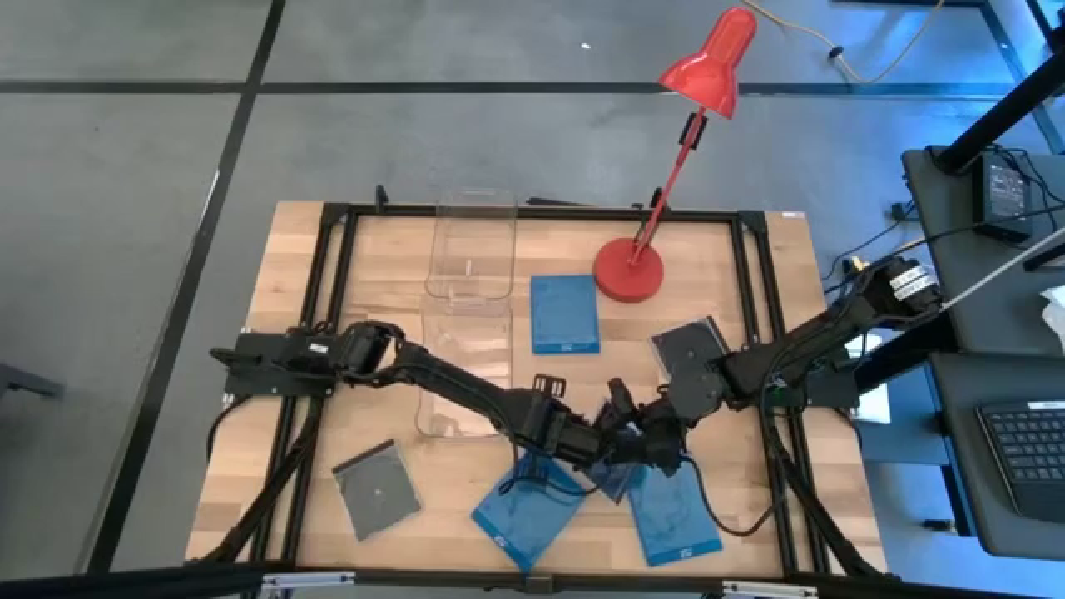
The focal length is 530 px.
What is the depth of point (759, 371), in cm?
76.6
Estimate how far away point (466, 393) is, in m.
0.712
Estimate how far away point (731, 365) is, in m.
0.790
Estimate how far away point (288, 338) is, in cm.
92.4
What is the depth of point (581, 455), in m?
0.769
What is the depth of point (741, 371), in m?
0.781
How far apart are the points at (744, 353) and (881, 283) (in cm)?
20.0
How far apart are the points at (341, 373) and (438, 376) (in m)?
0.136
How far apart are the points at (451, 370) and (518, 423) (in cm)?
11.6
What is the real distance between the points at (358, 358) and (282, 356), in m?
0.266
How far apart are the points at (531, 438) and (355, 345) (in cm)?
27.2
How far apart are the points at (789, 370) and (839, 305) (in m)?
0.243
